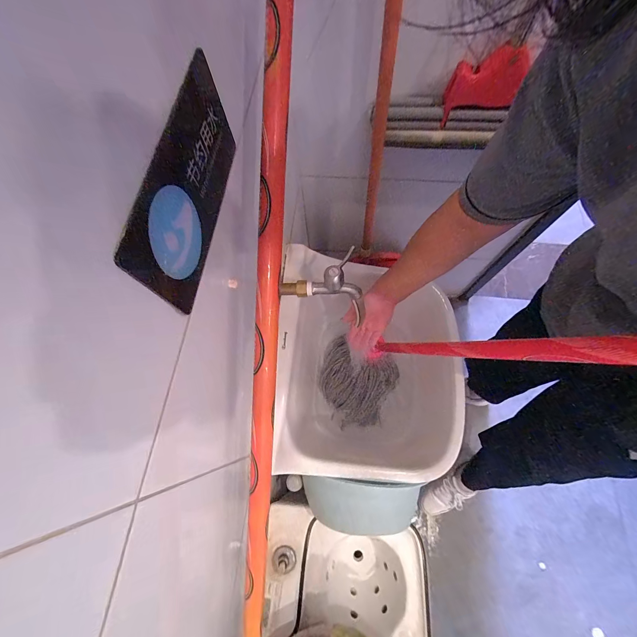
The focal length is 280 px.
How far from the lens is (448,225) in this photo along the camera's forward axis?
0.414 meters

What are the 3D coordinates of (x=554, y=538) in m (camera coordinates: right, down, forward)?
(0.689, 0.643, 0.823)

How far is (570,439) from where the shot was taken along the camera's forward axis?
0.523 m

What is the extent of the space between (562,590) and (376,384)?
2.644 ft

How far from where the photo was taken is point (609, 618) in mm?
761

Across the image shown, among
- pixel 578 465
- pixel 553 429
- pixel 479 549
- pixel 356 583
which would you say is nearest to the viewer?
pixel 578 465

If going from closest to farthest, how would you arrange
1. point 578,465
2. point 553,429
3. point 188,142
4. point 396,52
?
point 188,142 < point 396,52 < point 578,465 < point 553,429

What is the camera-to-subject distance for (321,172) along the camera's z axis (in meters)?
0.632

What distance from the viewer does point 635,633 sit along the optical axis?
0.745m

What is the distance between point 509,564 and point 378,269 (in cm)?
94.1

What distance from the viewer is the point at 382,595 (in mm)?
575

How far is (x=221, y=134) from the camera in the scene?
246 mm

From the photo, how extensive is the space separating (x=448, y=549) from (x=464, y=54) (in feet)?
3.751

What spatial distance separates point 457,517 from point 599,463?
0.512 meters

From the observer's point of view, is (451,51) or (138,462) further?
(138,462)

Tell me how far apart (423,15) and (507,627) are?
53.51 inches

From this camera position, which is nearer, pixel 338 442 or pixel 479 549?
pixel 338 442

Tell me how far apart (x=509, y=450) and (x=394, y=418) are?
0.254 metres

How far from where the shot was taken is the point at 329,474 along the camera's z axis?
47.4cm

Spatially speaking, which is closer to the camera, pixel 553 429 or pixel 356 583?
pixel 553 429

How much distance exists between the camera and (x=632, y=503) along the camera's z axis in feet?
2.667

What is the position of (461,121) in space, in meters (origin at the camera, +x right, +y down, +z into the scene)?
(0.238, -0.327, 0.468)

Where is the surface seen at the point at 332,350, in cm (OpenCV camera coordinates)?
(3.8, 8.6, 75.2)
